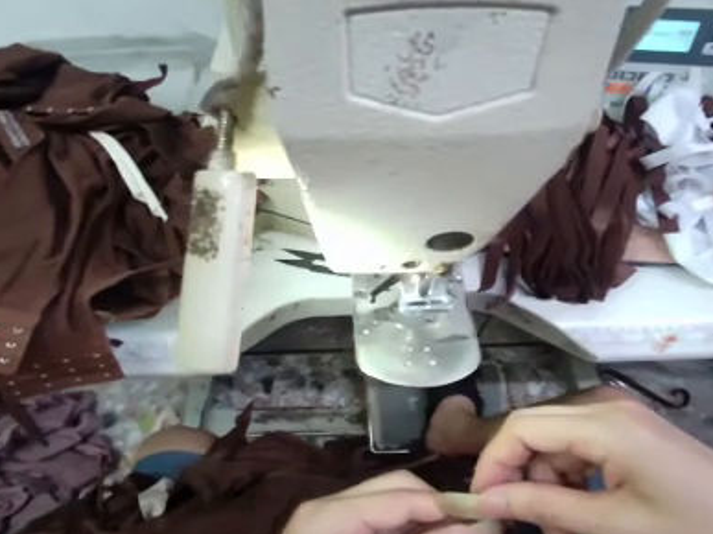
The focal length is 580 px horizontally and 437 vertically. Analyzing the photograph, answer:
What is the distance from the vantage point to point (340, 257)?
232 millimetres

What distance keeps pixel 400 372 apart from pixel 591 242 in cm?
26.8

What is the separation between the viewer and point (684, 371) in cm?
120.7

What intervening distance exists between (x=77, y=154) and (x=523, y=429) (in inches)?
15.97

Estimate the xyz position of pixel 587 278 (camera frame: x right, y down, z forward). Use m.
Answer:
(0.184, 0.012, 0.465)

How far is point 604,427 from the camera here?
0.255 meters

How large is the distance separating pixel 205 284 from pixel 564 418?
0.181m

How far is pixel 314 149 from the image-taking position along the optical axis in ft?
0.539

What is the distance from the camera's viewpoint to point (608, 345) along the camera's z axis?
472 mm

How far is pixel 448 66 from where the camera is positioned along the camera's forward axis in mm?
139

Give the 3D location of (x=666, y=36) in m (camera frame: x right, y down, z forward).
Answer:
(0.319, -0.315, 0.578)

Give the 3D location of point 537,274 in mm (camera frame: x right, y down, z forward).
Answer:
(149, 7, 481)

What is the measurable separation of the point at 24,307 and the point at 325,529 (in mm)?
250

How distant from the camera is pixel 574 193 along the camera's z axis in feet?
1.639

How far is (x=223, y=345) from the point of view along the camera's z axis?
0.200 metres

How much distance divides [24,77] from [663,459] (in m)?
0.595

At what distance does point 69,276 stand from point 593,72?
352 millimetres

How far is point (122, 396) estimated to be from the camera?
1241mm
